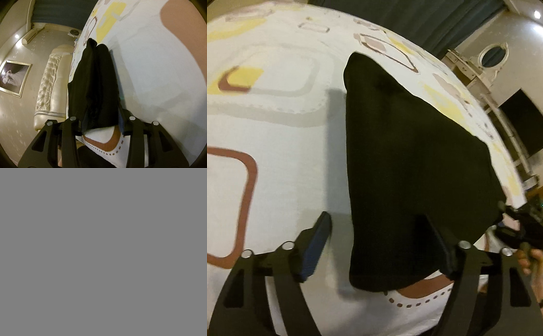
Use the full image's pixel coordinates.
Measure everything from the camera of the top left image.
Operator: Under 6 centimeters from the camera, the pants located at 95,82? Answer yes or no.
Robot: no
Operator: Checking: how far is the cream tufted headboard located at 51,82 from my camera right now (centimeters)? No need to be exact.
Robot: 120 centimeters
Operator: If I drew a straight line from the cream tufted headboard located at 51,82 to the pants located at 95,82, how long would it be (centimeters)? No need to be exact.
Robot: 140 centimeters
